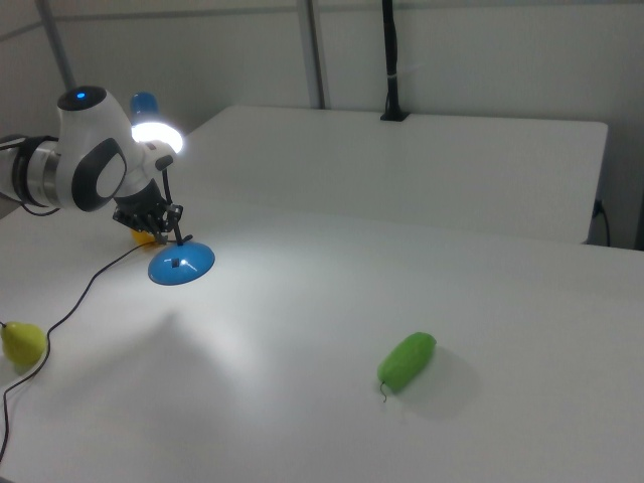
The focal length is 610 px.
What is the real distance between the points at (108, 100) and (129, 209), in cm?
21.4
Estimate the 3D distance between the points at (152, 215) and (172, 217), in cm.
3.5
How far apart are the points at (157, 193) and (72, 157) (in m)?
0.214
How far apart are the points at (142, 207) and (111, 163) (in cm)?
16.5
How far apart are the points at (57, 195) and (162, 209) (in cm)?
23.2
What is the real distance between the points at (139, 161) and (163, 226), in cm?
17.9
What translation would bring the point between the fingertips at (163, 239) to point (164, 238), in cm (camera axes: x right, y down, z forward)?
0.6, -0.2, -1.7
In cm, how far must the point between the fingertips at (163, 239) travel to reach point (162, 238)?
2.1
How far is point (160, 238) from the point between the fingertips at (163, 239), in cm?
2.3
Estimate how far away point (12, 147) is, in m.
0.866
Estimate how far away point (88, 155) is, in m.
0.854
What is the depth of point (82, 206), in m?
0.865
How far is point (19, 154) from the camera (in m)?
0.863
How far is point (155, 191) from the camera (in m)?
1.040
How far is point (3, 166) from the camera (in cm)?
85.3
